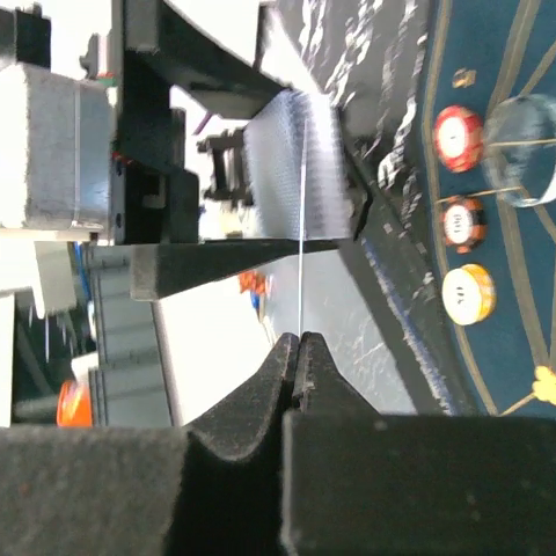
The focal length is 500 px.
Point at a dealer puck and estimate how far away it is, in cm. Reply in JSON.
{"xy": [467, 286], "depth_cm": 35.1}
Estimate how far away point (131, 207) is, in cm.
22.0
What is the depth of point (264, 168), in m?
0.259
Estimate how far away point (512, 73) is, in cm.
29.7
